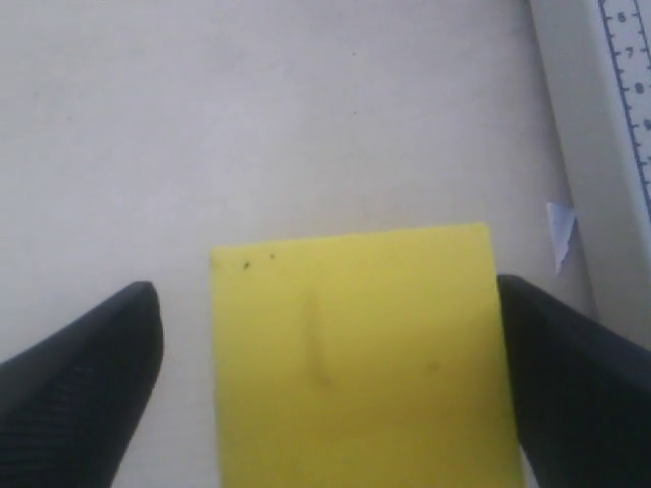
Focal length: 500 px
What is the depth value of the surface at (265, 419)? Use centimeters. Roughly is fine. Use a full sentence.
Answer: The camera sees the surface at (265, 419) at a depth of 10 centimeters.
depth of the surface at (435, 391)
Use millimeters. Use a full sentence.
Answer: The camera sees the surface at (435, 391) at a depth of 97 millimeters.
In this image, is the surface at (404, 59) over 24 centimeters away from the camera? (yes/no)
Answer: no
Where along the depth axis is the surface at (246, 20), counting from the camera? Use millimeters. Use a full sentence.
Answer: In this image, the depth of the surface at (246, 20) is roughly 185 millimeters.
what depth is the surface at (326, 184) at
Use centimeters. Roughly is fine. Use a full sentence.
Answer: The range from the camera to the surface at (326, 184) is 17 centimeters.
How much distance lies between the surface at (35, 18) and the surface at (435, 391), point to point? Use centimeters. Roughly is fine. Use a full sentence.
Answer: From the surface at (35, 18) to the surface at (435, 391) it is 19 centimeters.
